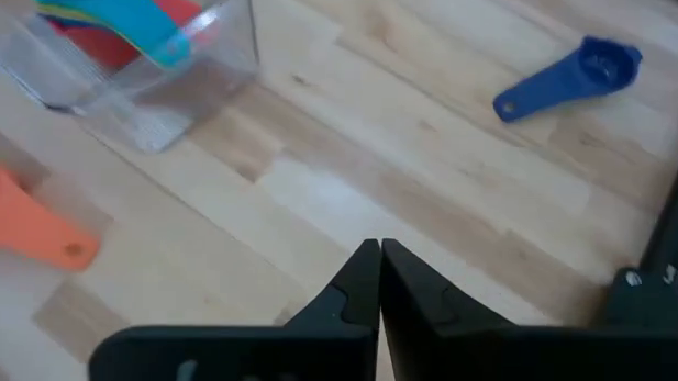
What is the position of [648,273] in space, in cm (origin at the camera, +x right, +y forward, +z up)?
(21.4, 23.9, -5.8)

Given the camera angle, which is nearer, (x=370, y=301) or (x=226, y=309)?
(x=370, y=301)

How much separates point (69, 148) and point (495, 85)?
384mm

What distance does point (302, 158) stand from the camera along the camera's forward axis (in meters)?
0.305

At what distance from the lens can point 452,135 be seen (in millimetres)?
311

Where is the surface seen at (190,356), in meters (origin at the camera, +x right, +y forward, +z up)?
(-0.014, 0.033, -0.016)

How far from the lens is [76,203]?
29.5 cm

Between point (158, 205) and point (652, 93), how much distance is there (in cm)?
45.4

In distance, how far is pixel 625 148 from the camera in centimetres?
30.6

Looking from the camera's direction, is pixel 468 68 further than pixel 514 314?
Yes

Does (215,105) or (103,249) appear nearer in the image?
(103,249)

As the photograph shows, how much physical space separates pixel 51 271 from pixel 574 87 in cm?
45.2

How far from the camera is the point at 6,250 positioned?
0.283 meters

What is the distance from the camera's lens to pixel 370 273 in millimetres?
78

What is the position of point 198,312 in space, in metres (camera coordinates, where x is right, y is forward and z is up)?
(-0.106, 0.267, -0.092)

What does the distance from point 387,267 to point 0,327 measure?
328 millimetres

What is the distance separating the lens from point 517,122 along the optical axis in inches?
12.35

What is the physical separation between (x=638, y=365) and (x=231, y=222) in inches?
11.04

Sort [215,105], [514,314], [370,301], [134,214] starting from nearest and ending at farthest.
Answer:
[370,301] → [514,314] → [134,214] → [215,105]

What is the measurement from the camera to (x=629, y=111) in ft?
1.043

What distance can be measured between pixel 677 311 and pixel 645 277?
0.025m

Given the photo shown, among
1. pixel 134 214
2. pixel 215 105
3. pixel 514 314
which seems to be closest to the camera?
pixel 514 314

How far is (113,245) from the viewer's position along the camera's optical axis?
0.284 metres
